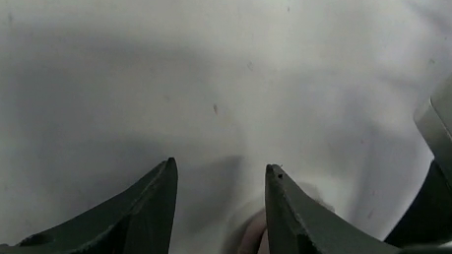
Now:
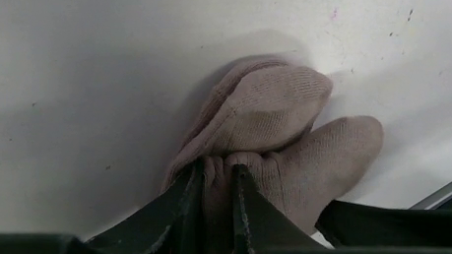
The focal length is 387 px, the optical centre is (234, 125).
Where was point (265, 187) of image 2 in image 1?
moved
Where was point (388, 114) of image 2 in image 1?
hidden
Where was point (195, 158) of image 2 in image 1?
moved
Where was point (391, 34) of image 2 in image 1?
hidden
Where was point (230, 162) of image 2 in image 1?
moved
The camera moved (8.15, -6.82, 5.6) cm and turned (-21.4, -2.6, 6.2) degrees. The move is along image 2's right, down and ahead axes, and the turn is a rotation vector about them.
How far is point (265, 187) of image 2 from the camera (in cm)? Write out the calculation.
In image 1: it moved, so can't triangulate
Depth: about 15.1 cm
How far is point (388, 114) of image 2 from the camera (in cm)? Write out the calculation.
In image 1: hidden, so can't triangulate
Depth: about 24.1 cm
